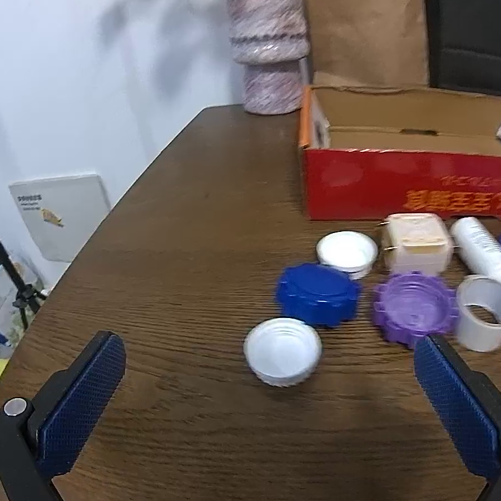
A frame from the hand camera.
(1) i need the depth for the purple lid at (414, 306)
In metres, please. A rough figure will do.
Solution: Depth: 0.20m.
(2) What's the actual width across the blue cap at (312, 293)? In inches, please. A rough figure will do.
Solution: Somewhere near 2in.
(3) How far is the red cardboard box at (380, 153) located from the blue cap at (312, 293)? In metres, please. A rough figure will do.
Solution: It's about 0.13m.
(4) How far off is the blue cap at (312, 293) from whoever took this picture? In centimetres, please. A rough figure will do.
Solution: The depth is 20cm.
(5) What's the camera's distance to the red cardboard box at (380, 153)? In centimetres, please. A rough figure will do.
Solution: Looks like 25cm.
